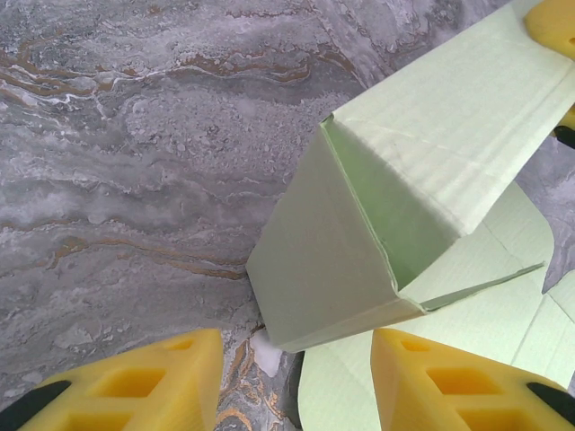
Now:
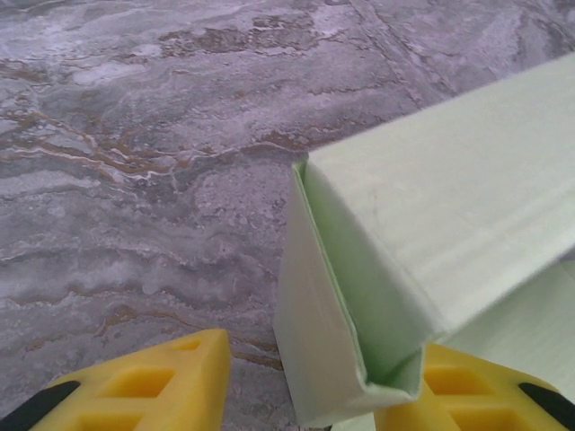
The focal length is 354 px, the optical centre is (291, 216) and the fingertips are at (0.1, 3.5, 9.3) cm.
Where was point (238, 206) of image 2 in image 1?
[173, 132]
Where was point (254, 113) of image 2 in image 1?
[175, 33]
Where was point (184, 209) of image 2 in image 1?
[117, 136]
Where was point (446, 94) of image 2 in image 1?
[353, 27]
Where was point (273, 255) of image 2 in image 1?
[215, 180]
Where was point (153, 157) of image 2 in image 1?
[68, 78]
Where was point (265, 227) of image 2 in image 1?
[203, 153]
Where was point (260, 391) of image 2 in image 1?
[221, 298]
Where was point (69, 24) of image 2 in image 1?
out of view
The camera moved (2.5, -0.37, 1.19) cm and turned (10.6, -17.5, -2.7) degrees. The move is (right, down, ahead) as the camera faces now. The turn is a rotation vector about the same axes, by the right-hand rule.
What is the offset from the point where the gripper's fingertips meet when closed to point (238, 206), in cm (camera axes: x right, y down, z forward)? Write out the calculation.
In image 1: (173, 132)
Lens distortion: small
Corrected for the turn = (173, 132) rotated by (-10.6, 17.5, 2.7) degrees = (289, 199)
Disparity in x = 289 - 238 = 51 px
Pixels from centre = 289 - 291 = -2 px
Depth = (focal length * move right - pixels from centre * move ahead) / disparity = (354 * 2.5 - (-2) * 1.19) / 51 = (885 - (-2.38)) / 51 = 887.38 / 51 = 17.4 cm
Right of the camera = (x - centre x) * depth / focal length = (238 - 291) * 17.4 / 354 = -2.6 cm
Down from the camera = (y - centre y) * depth / focal length = (206 - 216) * 17.4 / 354 = -0.5 cm
From the fingertips = (right, down, depth) - fingertips = (-2.6, -0.5, 17.4) - (0.1, 3.5, 9.3) = (-2.7, -4.0, 8.1) cm
Between the fingers? no
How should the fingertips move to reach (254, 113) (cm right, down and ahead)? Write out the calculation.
In image 1: (175, 33)
Lens distortion: small
Corrected for the turn = (175, 33) rotated by (-10.6, 17.5, 2.7) degrees = (297, 114)
Disparity in x = 297 - 254 = 43 px
Pixels from centre = 297 - 291 = 6 px
Depth = (focal length * move right - pixels from centre * move ahead) / disparity = (354 * 2.5 - 6 * 1.19) / 43 = (885 - 7.14) / 43 = 877.86 / 43 = 20.4 cm
Right of the camera = (x - centre x) * depth / focal length = (254 - 291) * 20.4 / 354 = -2.1 cm
Down from the camera = (y - centre y) * depth / focal length = (113 - 216) * 20.4 / 354 = -5.9 cm
From the fingertips = (right, down, depth) - fingertips = (-2.1, -5.9, 20.4) - (0.1, 3.5, 9.3) = (-2.2, -9.4, 11.1) cm
Between the fingers? no
